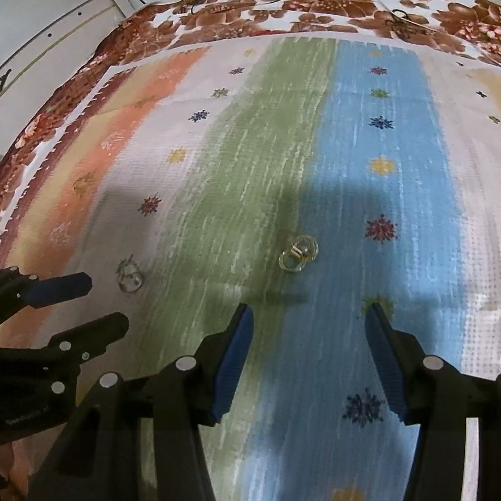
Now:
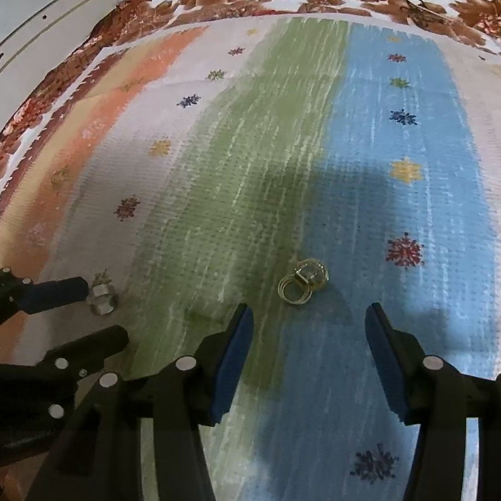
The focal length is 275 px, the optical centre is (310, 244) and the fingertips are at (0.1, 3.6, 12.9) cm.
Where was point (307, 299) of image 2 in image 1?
[302, 267]
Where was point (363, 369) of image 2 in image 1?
[349, 321]
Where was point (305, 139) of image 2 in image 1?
[298, 145]
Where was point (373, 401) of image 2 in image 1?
[359, 349]
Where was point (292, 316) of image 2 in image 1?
[290, 280]
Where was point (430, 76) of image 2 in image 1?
[407, 85]
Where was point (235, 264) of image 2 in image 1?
[244, 243]
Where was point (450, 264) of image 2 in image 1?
[420, 237]
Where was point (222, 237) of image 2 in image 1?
[233, 223]
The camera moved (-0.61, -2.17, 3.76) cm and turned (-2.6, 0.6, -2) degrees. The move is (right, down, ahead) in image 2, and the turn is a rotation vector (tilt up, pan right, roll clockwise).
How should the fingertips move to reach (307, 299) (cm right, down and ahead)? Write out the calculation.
Match in image 1: (302, 267)
Lens distortion: small
With the camera's turn undone = (302, 267) rotated by (2.6, -0.6, 2) degrees = (299, 254)
Disparity in y = 254 - 299 = -45 px
Pixels from centre = 254 - 244 = 10 px
Depth = (focal length * move down - pixels from centre * move ahead) / disparity = (275 * (-2.17) - 10 * 3.76) / (-45) = (-596.75 - 37.6) / (-45) = -634.35 / (-45) = 14.1 cm
Right of the camera = (x - centre x) * depth / focal length = (307 - 310) * 14.1 / 275 = -0.2 cm
Down from the camera = (y - centre y) * depth / focal length = (299 - 244) * 14.1 / 275 = 2.8 cm
Offset = (right, down, depth) - fingertips = (-0.2, 2.8, 14.1) - (0.1, 3.6, 12.9) = (-0.3, -0.8, 1.2) cm
Would closing now pinch that exact spot? maybe
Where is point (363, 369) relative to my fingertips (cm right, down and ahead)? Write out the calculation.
Match in image 1: (349, 321)
Lens distortion: too large to triangulate
Depth ~ 12.2 cm
Right of the camera ~ 2.6 cm
Down from the camera ~ 6.1 cm
Offset = (right, down, depth) - fingertips = (2.6, 6.1, 12.2) - (0.1, 3.6, 12.9) = (2.5, 2.5, -0.7) cm
Would closing now pinch that exact spot? no
